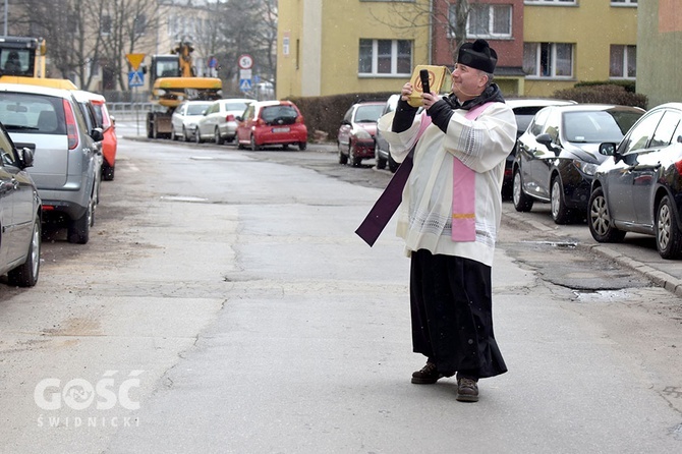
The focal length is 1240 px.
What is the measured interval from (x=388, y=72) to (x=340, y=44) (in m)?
2.37

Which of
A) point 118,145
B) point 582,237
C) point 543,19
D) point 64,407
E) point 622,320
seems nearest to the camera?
point 64,407

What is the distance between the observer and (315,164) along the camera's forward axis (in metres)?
30.6

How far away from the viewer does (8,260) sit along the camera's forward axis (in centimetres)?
942

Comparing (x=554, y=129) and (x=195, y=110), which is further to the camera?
(x=195, y=110)

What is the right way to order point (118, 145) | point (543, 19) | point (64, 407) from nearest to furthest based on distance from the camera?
1. point (64, 407)
2. point (118, 145)
3. point (543, 19)

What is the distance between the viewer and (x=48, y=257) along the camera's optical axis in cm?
1246

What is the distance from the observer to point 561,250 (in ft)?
44.4

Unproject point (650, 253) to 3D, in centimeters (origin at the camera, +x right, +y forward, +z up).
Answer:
(317, 1269, -28)

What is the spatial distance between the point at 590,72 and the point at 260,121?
20.1 m

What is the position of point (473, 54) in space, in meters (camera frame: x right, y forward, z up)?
(0.68, 6.33, 0.88)

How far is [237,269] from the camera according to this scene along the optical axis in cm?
1163

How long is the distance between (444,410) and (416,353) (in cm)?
117

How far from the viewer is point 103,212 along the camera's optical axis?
17.6 metres

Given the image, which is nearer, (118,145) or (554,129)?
(554,129)

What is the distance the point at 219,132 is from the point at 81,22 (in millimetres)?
40127

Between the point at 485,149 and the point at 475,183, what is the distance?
216mm

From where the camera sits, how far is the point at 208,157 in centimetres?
3350

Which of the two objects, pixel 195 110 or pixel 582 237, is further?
pixel 195 110

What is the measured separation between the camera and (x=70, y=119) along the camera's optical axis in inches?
523

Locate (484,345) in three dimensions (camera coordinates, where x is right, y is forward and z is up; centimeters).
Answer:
(73, 637, -61)

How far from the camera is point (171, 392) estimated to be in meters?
6.43

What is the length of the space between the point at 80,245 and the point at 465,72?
313 inches
